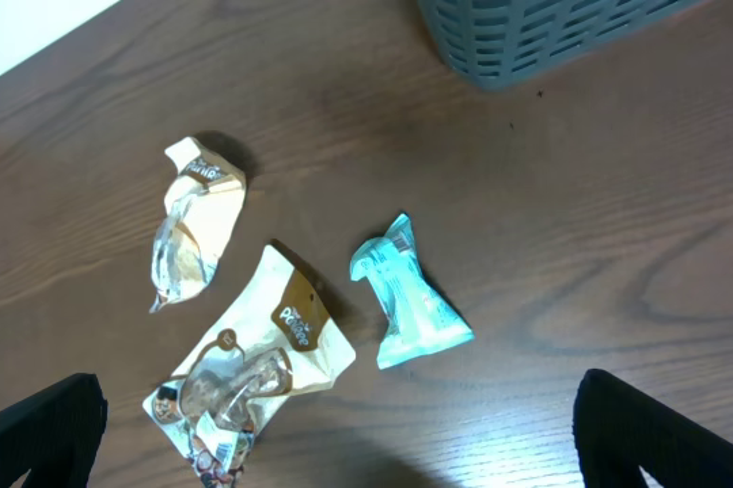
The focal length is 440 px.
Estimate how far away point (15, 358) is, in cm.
57.8
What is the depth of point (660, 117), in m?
0.372
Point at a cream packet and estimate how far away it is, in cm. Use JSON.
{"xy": [273, 353], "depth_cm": 42.3}
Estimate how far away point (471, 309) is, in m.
0.401
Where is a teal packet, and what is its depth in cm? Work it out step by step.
Location: (430, 330)
Endpoints: (387, 233), (427, 354)
Apparent size = sqrt((427 - 387)^2 + (354 - 233)^2) = 127 px
Physical size: about 11.2 cm
Depth = focal length * physical size / apparent size = 440 * 11.2 / 127 = 38.8 cm
